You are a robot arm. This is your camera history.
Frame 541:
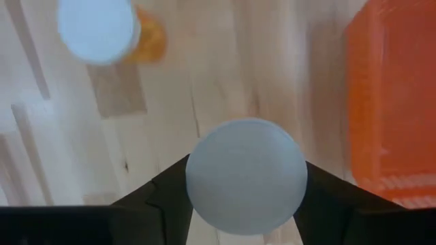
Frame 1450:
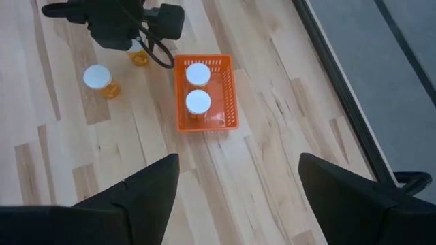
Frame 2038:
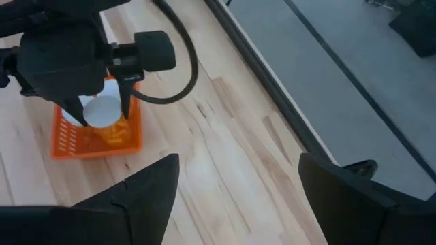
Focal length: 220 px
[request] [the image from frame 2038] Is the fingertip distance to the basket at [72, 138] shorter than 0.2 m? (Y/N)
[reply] N
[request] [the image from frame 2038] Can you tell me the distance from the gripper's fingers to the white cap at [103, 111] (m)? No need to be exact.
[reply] 0.23 m
